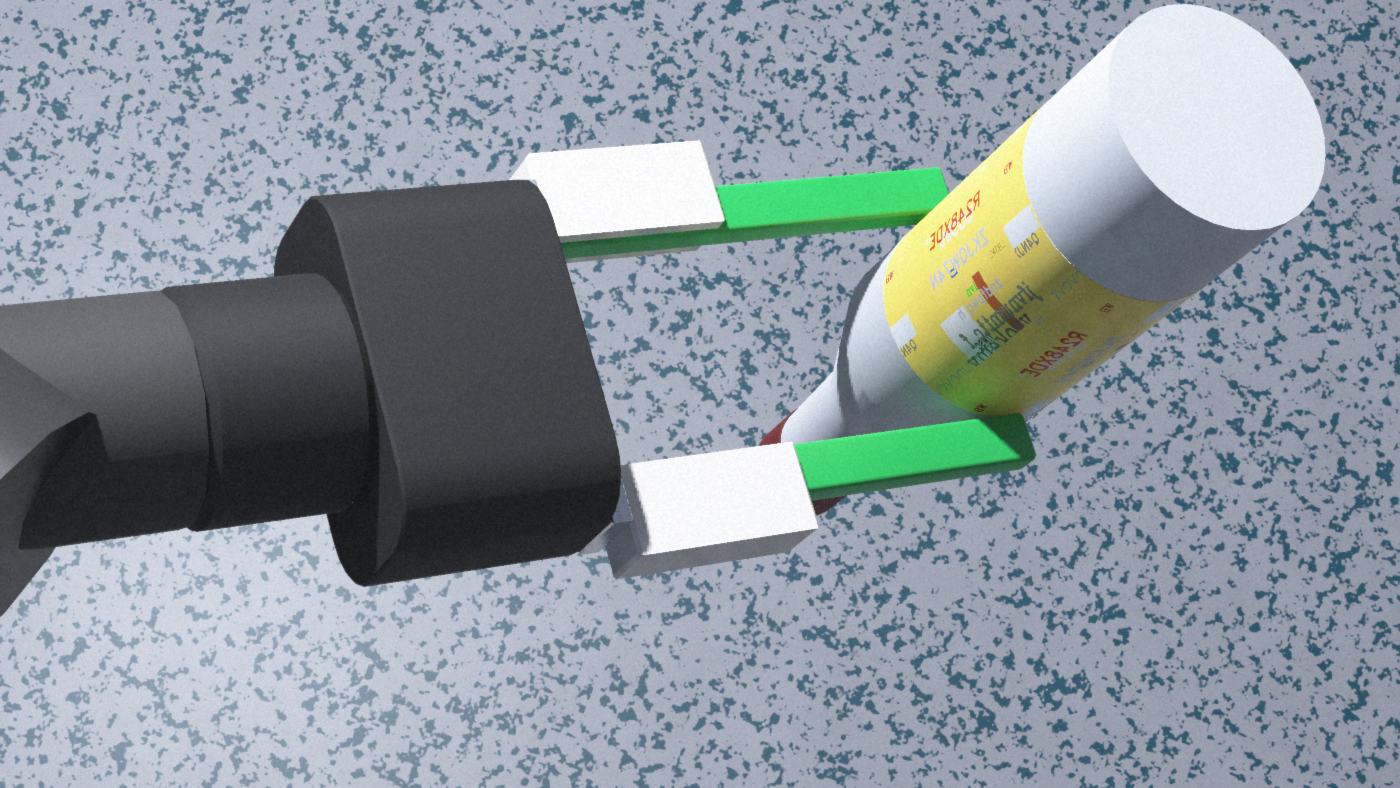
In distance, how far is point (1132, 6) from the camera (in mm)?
2212

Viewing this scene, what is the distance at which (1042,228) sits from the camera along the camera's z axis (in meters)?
0.66

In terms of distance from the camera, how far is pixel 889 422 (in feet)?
2.45

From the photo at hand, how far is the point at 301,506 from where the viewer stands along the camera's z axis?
0.64 metres

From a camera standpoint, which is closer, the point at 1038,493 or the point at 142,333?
the point at 142,333

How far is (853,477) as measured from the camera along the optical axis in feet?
2.30

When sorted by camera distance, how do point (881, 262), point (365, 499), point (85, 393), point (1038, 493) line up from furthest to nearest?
point (1038, 493) → point (881, 262) → point (365, 499) → point (85, 393)

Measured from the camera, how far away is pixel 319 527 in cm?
203.0

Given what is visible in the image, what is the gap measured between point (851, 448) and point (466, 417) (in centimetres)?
11.4

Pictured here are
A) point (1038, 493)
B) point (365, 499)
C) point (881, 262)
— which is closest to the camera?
point (365, 499)

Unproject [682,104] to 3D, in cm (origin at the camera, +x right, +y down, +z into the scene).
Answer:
(-1.4, -22.7, 215.3)

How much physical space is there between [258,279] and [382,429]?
47mm

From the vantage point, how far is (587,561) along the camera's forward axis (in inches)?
80.32

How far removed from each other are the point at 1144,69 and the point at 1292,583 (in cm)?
149.8

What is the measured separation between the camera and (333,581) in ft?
6.62

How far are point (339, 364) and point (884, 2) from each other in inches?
63.51

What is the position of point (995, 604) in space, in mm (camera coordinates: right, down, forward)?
(222, 158, 2058)

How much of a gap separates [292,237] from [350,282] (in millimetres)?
37

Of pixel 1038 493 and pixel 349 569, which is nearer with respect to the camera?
pixel 349 569

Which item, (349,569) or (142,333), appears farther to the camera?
(349,569)

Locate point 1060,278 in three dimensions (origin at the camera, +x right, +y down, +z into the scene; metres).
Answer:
(0.088, -0.028, 0.669)

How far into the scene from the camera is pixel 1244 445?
2.11 m

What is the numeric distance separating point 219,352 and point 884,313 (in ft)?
0.64
